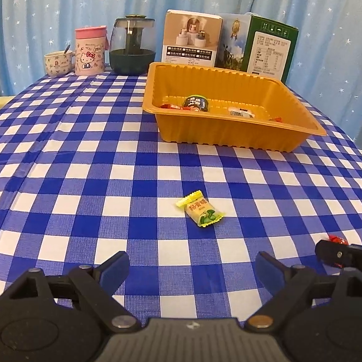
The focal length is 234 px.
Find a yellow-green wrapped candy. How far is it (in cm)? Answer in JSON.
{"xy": [202, 208], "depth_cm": 23.1}
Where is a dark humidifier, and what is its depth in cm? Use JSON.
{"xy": [133, 47], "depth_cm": 51.1}
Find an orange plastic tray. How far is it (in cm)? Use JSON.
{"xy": [239, 132], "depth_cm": 31.4}
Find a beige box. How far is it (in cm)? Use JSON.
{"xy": [192, 37], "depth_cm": 46.3}
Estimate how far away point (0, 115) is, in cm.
33.4
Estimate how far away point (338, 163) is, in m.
0.371
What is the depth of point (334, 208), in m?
0.280
